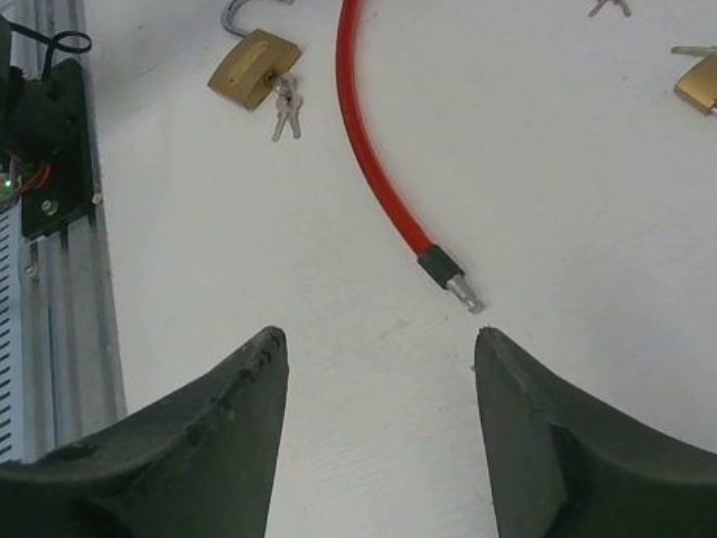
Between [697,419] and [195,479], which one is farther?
[697,419]

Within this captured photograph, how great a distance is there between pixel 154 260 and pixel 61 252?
0.106 meters

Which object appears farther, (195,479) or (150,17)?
(150,17)

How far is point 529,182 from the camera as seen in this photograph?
1.233 feet

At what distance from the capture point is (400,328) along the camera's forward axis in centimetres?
37.0

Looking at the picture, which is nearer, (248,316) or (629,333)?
(629,333)

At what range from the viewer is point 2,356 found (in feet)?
1.626

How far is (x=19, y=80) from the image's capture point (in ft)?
1.697

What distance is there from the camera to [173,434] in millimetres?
82

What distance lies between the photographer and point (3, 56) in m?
0.487

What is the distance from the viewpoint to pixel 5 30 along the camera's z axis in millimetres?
502

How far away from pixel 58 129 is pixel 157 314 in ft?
0.733

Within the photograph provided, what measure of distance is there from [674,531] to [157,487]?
0.167 ft

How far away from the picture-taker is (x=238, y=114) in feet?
1.641

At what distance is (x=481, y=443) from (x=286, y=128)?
0.921 feet

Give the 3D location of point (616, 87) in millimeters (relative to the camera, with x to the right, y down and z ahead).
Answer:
(166, -116, 379)

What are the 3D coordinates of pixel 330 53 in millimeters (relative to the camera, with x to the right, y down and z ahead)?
(-22, -174, 490)

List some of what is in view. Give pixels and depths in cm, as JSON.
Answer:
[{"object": "open padlock", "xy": [255, 59], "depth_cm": 49.3}, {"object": "pin", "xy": [459, 286], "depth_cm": 35.9}]
